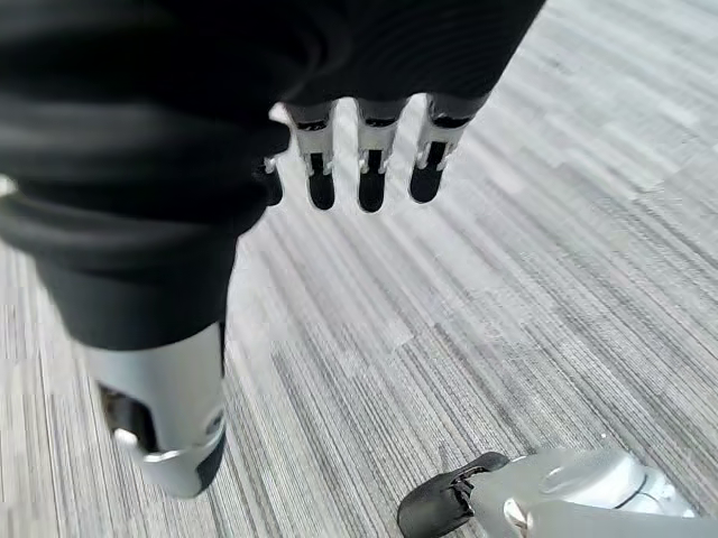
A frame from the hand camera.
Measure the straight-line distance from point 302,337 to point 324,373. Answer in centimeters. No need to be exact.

about 8 cm

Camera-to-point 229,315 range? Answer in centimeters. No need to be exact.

about 72 cm

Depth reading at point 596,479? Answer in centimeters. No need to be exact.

about 26 cm

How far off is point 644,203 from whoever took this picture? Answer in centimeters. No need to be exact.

about 61 cm

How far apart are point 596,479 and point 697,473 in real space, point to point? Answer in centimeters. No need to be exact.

about 34 cm

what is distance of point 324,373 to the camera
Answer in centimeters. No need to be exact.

about 63 cm

